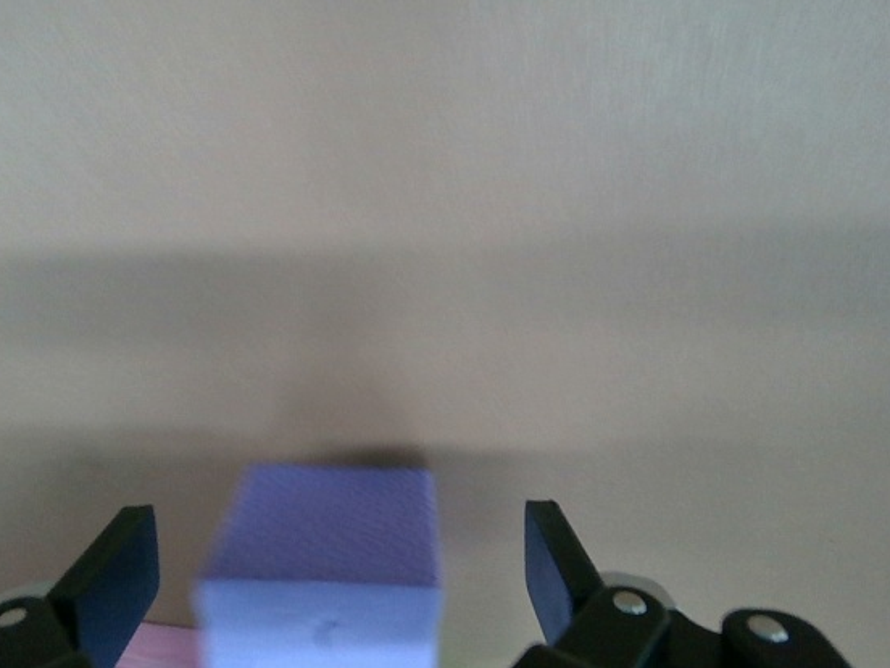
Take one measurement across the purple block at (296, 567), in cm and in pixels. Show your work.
True size ≈ 5.6 cm
Opposite edges: (203, 567), (439, 567)
Size in pixels = 439 - 203 = 236 px
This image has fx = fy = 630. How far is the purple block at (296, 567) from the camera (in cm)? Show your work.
Depth = focal length * true size / size in pixels = 630 * 5.6 / 236 = 14.9 cm
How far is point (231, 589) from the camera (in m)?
0.143
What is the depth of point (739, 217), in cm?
18.7
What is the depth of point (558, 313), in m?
0.195
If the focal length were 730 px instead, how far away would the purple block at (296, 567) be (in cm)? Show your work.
Depth = focal length * true size / size in pixels = 730 * 5.6 / 236 = 17.3 cm
